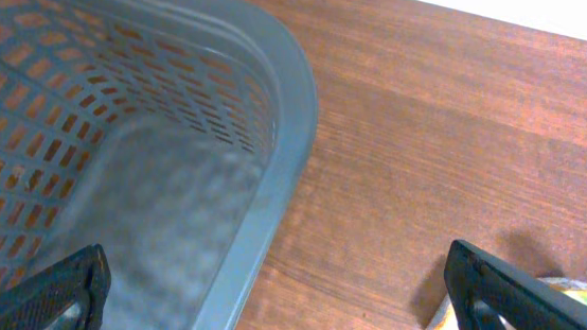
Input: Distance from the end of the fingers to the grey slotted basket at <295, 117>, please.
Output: Estimated at 7.7 centimeters.
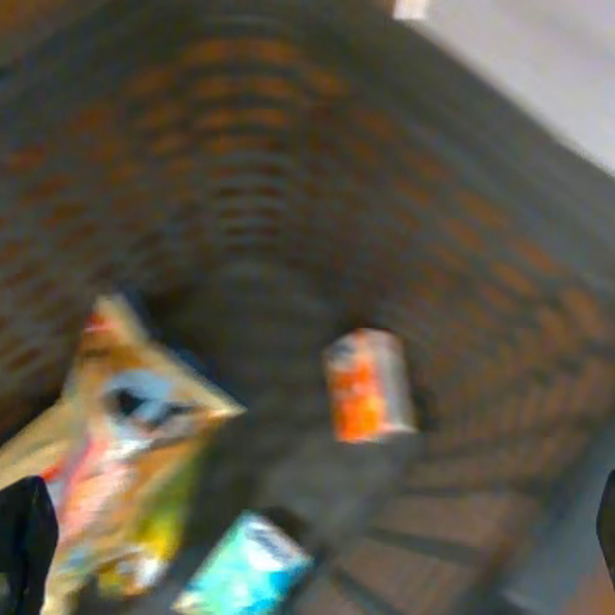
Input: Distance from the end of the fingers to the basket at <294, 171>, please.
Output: Estimated at 32.2 centimeters.
